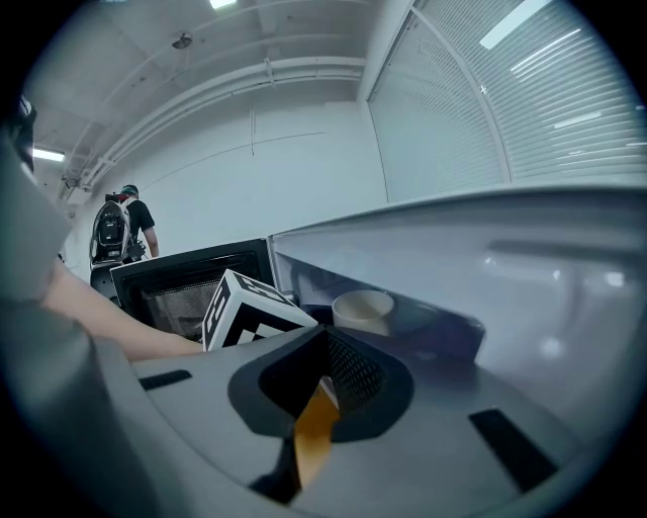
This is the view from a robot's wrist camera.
1. Which object lies further away from the lens, the cup at (363,308) or the spot at (409,188)?
the spot at (409,188)
2. From the camera, how far is the spot at (426,163)? Measure in mm.
844 millimeters
3. What depth does the camera see the spot at (223,165) at? Measure in mm.
1621 millimeters
